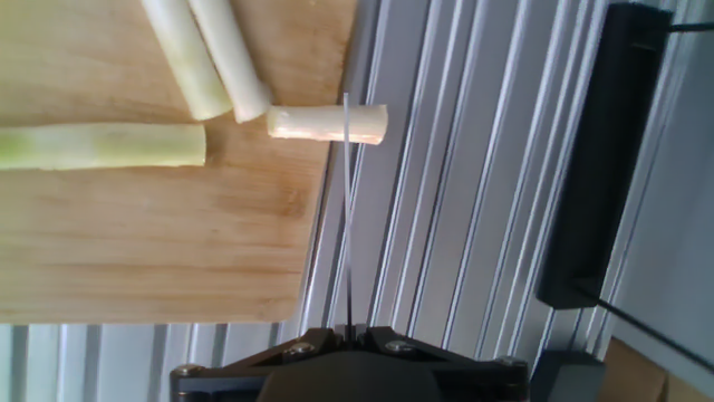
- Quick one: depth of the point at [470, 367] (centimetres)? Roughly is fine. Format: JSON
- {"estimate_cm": 12}
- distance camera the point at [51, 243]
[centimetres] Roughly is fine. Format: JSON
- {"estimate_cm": 29}
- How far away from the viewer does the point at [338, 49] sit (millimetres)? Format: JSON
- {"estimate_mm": 324}
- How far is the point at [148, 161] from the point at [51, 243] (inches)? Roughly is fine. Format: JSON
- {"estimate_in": 3}
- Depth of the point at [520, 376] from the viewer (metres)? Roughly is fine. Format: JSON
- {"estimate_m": 0.12}
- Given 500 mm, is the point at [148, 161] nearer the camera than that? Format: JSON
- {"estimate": true}
